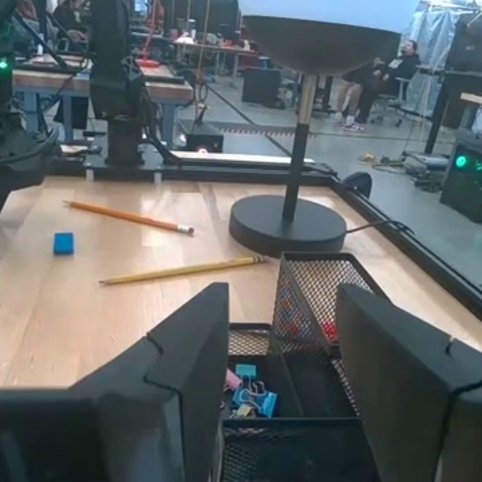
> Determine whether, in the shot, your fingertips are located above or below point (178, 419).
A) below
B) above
B
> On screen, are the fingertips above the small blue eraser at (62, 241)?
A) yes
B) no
B
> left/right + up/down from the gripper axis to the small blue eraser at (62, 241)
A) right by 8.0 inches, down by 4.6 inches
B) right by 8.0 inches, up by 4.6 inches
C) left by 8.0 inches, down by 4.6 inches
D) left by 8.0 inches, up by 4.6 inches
C
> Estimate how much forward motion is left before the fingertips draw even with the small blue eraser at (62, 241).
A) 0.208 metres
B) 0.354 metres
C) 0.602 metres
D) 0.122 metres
B
